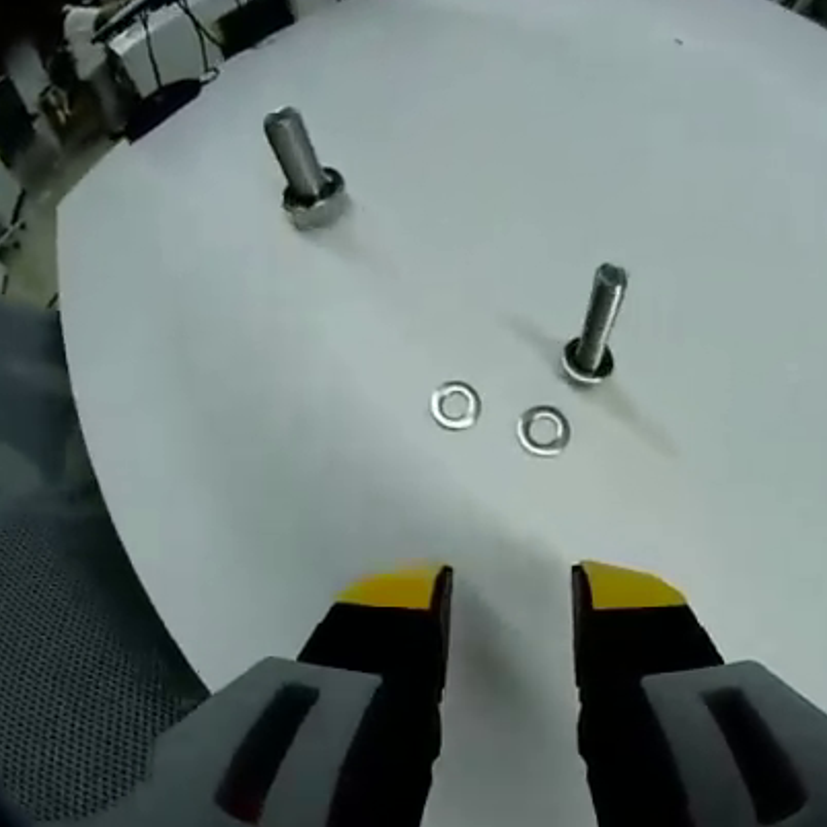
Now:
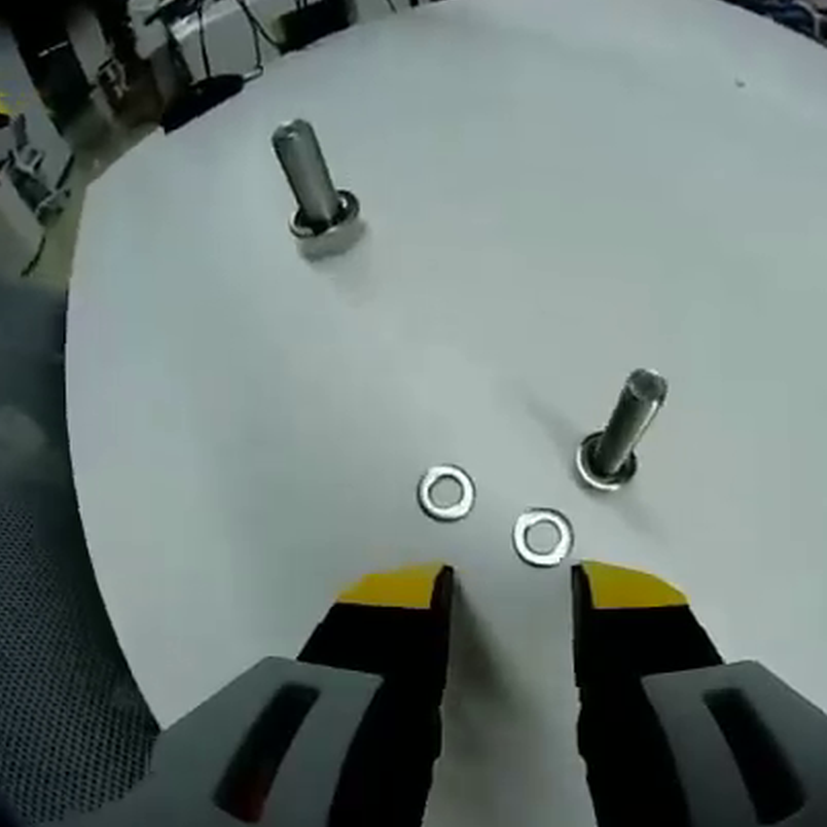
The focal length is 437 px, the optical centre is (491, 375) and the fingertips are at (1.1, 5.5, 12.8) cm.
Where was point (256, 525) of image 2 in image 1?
[282, 469]
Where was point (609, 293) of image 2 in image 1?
[574, 227]
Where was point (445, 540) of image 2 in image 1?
[456, 448]
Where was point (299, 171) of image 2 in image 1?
[289, 153]
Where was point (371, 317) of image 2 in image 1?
[364, 274]
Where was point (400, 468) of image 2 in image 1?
[409, 394]
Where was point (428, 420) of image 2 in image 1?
[428, 351]
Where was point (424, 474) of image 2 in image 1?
[434, 390]
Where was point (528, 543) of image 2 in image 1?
[530, 437]
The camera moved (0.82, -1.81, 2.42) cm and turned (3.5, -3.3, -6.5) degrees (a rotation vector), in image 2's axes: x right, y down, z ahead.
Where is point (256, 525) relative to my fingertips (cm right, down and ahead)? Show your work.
Match in image 1: (282, 469)
Lens distortion: too large to triangulate
Depth by eye ≈ 13.6 cm
Right of the camera ≈ -8.6 cm
Down from the camera ≈ 5.5 cm
Offset = (right, down, depth) - fingertips = (-8.6, 5.5, 13.6) - (1.1, 5.5, 12.8) = (-9.7, 0.0, 0.8) cm
Is that point where the fingertips would close? no
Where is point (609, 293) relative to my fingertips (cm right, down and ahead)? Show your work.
Match in image 1: (574, 227)
Lens distortion: too large to triangulate
Depth by eye ≈ 17.6 cm
Right of the camera ≈ 5.0 cm
Down from the camera ≈ -3.4 cm
Offset = (right, down, depth) - fingertips = (5.0, -3.4, 17.6) - (1.1, 5.5, 12.8) = (3.9, -8.9, 4.8) cm
Is that point where the fingertips would close? no
